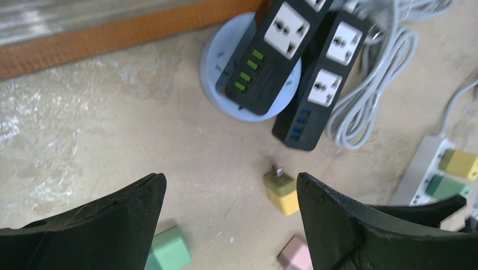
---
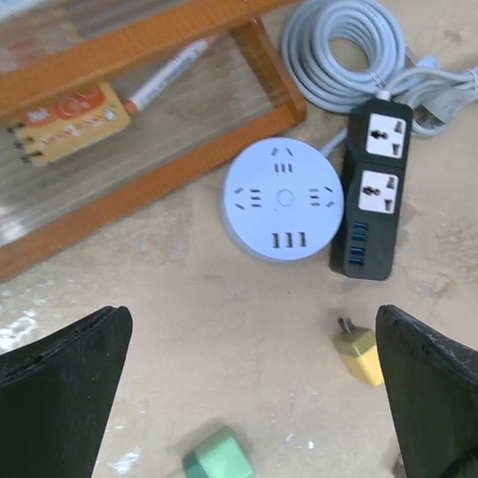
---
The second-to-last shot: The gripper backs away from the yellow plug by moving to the left.
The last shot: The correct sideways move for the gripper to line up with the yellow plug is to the right.
